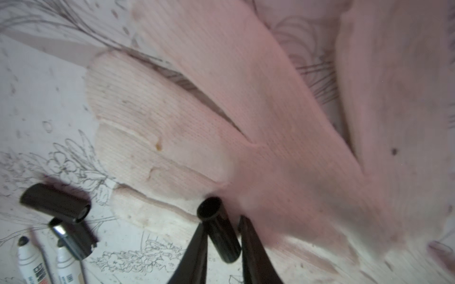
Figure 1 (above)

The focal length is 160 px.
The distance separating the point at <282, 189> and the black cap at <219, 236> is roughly 3.9 cm.
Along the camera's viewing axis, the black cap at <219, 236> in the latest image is 8.2 cm out.
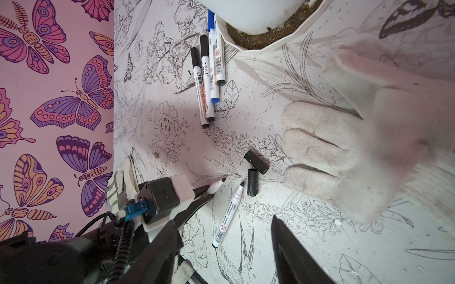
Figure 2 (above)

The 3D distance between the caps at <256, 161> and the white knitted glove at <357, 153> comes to 10.5 cm.
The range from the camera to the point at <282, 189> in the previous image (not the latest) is 7.8 cm.
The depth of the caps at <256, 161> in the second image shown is 21.4 cm.
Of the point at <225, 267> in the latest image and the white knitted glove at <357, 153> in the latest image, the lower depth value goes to the white knitted glove at <357, 153> in the latest image.
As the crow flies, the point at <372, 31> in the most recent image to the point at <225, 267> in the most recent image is 34.8 cm.
